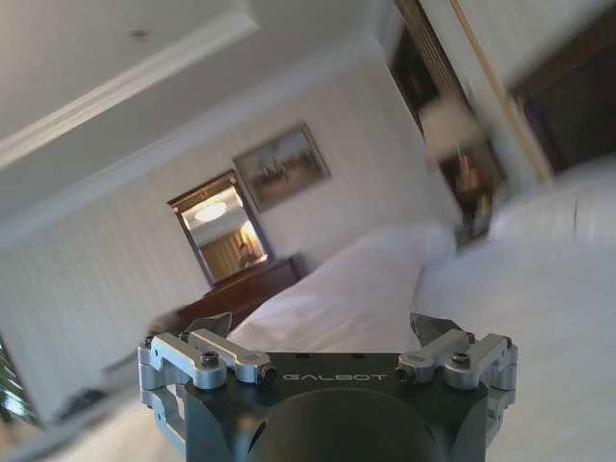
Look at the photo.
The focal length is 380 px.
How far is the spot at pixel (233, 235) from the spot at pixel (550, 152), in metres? 2.599
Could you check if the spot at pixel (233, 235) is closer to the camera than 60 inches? No
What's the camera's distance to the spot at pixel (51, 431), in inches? 122.4
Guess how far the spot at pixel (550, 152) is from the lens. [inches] 65.3
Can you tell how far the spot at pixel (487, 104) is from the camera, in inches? 81.2
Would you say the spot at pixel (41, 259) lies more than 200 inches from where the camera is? No
